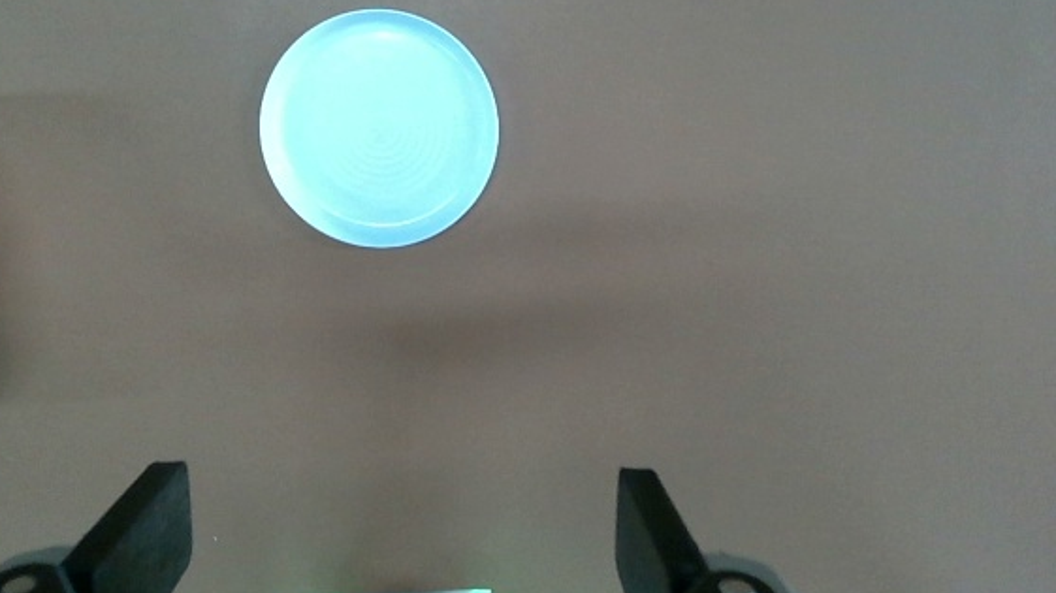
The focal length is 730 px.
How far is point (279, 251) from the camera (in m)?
0.602
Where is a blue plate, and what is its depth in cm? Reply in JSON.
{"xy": [381, 121], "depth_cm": 57.7}
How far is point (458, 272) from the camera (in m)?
0.610
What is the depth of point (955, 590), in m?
0.696
